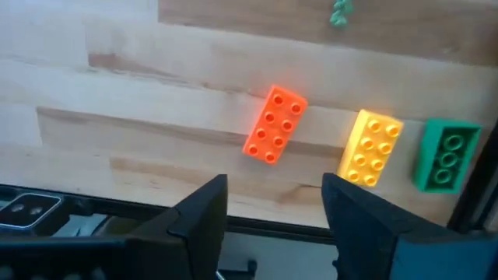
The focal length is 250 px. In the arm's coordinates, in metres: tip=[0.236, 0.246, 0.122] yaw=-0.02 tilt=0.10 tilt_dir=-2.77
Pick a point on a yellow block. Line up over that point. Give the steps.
Yellow block: at (371, 148)
Where the gripper would land: (278, 111)
Offset right in the image ≈ 0.080 m
Offset up in the image ≈ -0.029 m
Image right, in the arm's axes = (cos(yaw), sin(yaw)) = (cos(-0.02), sin(-0.02)) = (1.000, -0.020)
Image up, in the arm's axes = (-sin(yaw), cos(yaw)) = (0.020, 1.000)
Move = offset right × image right + offset up × image up = 0.080 × (1.000, -0.020) + (-0.029) × (0.020, 1.000) = (0.079, -0.031) m
New position = tip + move = (0.236, 0.246) + (0.079, -0.031) = (0.315, 0.215) m
Length of the move = √(0.079² + (-0.031)²) = 0.085 m
Lined up to begin with (within 0.02 m)? 0.085 ≥ 0.02, so no
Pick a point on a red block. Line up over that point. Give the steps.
Red block: at (274, 125)
Where the gripper would land: (278, 111)
Offset right in the image ≈ -0.003 m
Offset up in the image ≈ -0.013 m
Image right, in the arm's axes = (cos(yaw), sin(yaw)) = (cos(-0.02), sin(-0.02)) = (1.000, -0.020)
Image up, in the arm's axes = (-sin(yaw), cos(yaw)) = (0.020, 1.000)
Move = offset right × image right + offset up × image up = -0.003 × (1.000, -0.020) + (-0.013) × (0.020, 1.000) = (-0.003, -0.013) m
New position = tip + move = (0.236, 0.246) + (-0.003, -0.013) = (0.233, 0.233) m
Length of the move = √((-0.003)² + (-0.013)²) = 0.013 m
Lined up to begin with (within 0.02 m)? 0.013 < 0.02, so yes
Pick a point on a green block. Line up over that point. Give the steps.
Green block: at (445, 156)
Where the gripper would land: (278, 111)
Offset right in the image ≈ 0.147 m
Offset up in the image ≈ -0.038 m
Image right, in the arm's axes = (cos(yaw), sin(yaw)) = (cos(-0.02), sin(-0.02)) = (1.000, -0.020)
Image up, in the arm's axes = (-sin(yaw), cos(yaw)) = (0.020, 1.000)
Move = offset right × image right + offset up × image up = 0.147 × (1.000, -0.020) + (-0.038) × (0.020, 1.000) = (0.146, -0.041) m
New position = tip + move = (0.236, 0.246) + (0.146, -0.041) = (0.382, 0.205) m
Length of the move = √(0.146² + (-0.041)²) = 0.152 m
Lined up to begin with (within 0.02 m)? 0.152 ≥ 0.02, so no
